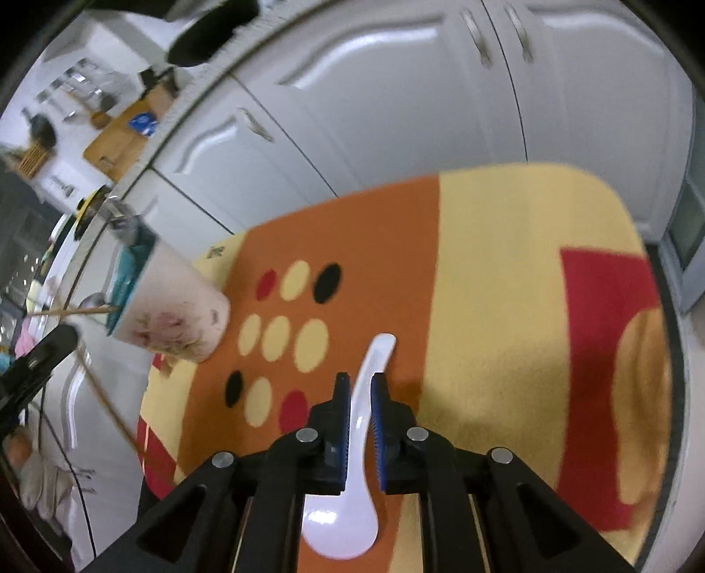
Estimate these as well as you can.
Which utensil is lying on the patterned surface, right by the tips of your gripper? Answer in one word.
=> Spoon
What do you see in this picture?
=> A white spoon lies on a colourful patterned mat in a kitchen, with my black gripper over it and a floral cup holding utensils off to the left.
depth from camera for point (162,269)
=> I'd say 20.0 centimetres.
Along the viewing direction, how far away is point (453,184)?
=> Roughly 19.7 centimetres.
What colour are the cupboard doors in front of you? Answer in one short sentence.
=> The cupboard doors are white.
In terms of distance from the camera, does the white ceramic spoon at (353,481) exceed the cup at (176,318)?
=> Nope.
